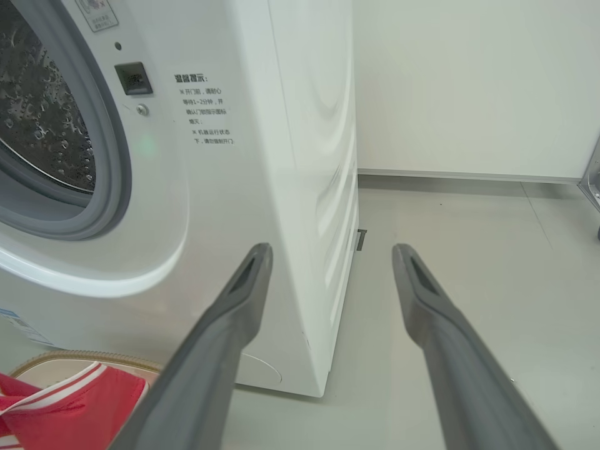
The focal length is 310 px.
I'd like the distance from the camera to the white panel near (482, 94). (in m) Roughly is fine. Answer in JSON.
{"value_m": 0.69}

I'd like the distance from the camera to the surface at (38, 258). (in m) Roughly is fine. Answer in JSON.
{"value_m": 0.42}

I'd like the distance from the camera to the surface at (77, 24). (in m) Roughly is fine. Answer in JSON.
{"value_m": 0.22}

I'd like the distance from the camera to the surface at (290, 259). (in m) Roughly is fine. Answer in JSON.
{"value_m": 0.29}

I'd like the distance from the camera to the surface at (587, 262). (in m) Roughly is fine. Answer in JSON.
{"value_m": 0.63}

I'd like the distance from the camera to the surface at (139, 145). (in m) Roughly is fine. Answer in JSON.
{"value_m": 0.27}

